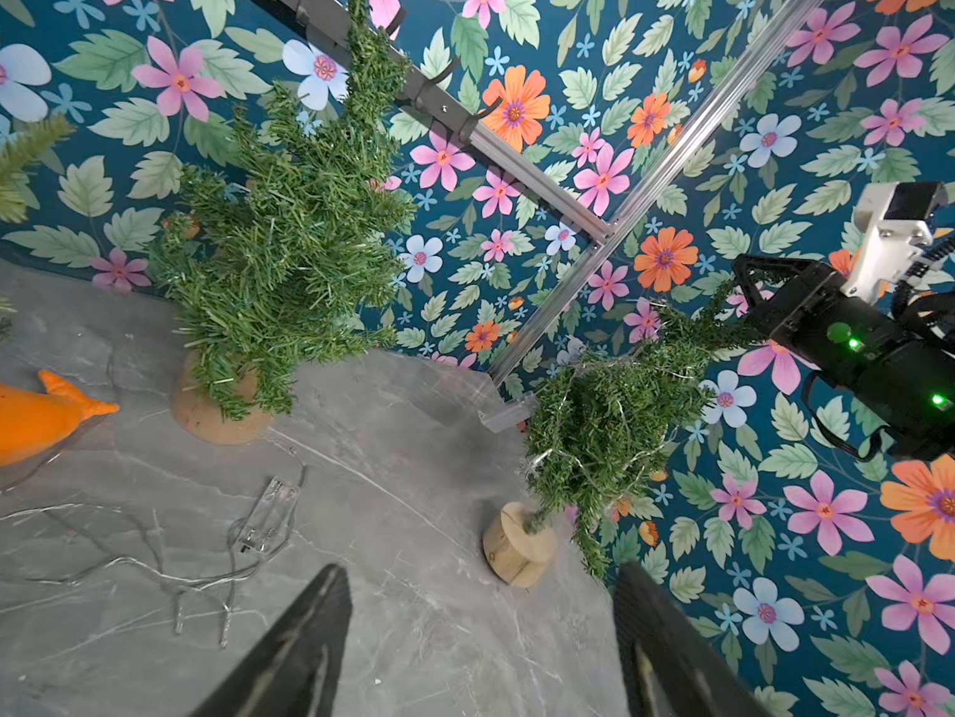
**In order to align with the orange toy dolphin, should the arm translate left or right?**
Left

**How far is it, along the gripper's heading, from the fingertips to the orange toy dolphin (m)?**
0.199 m

